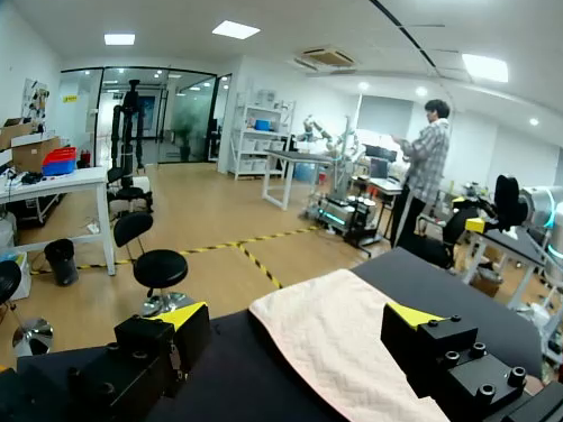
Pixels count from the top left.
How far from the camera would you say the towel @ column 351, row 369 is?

0.32 meters

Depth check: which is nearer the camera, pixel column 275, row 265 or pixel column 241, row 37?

pixel column 275, row 265

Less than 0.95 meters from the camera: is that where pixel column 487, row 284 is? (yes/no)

no

